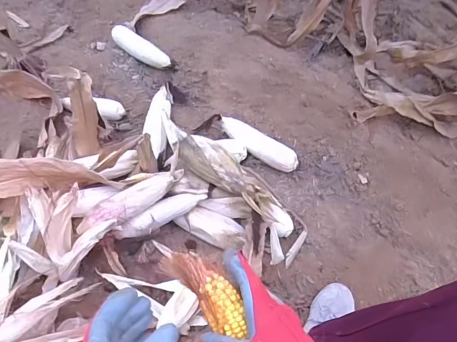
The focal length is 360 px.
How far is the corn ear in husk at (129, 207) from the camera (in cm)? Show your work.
Edge pixels: (77, 233), (182, 173)
True size: about 25.0 cm
Size in the image = sqrt((182 - 77)^2 + (233 - 173)^2) = 121 px
Depth = focal length * true size / size in the image = 360 * 25.0 / 121 = 74.4 cm
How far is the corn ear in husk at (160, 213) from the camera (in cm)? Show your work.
Edge pixels: (117, 239), (196, 194)
True size: about 19.6 cm
Size in the image = sqrt((196 - 117)^2 + (239 - 194)^2) = 91 px
Depth = focal length * true size / size in the image = 360 * 19.6 / 91 = 77.5 cm
